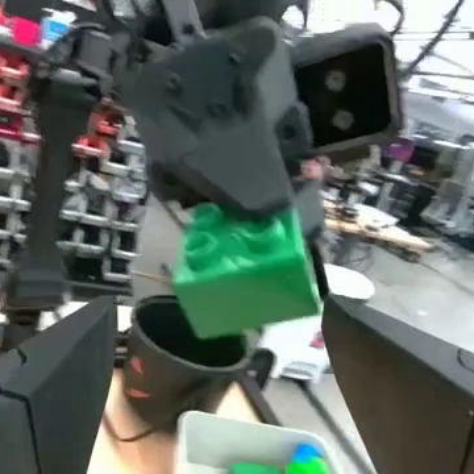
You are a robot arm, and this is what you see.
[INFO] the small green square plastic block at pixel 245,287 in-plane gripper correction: 5 mm to the right, 10 mm up
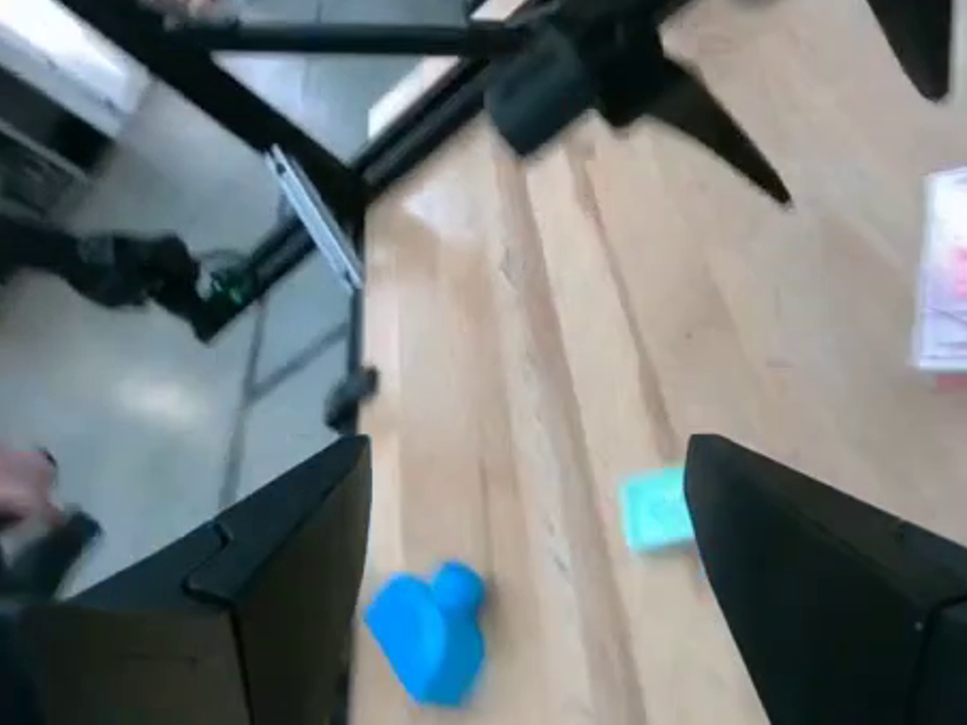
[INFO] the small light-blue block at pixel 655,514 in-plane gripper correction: 76 mm to the right, 122 mm down
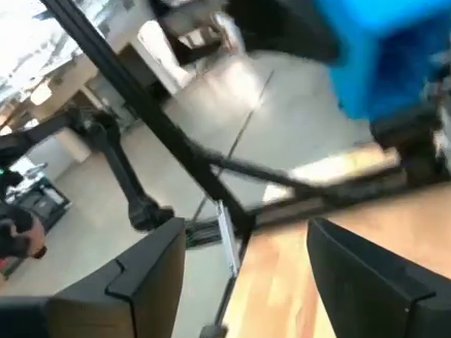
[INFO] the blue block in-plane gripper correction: 46 mm to the right, 65 mm up
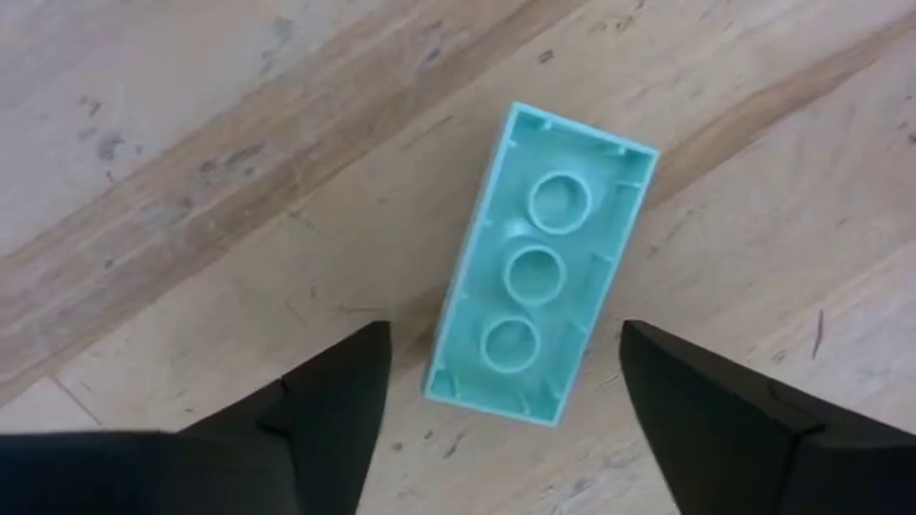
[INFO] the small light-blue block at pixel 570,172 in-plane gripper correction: 11 mm to the right, 40 mm up
